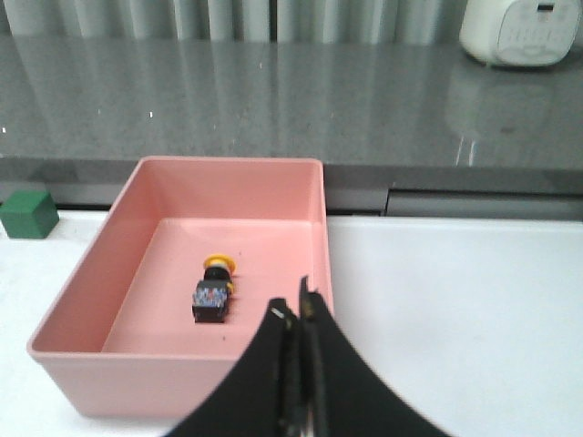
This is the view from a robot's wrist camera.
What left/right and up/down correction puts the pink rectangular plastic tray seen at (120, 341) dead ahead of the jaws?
179 millimeters left; 224 millimeters down.
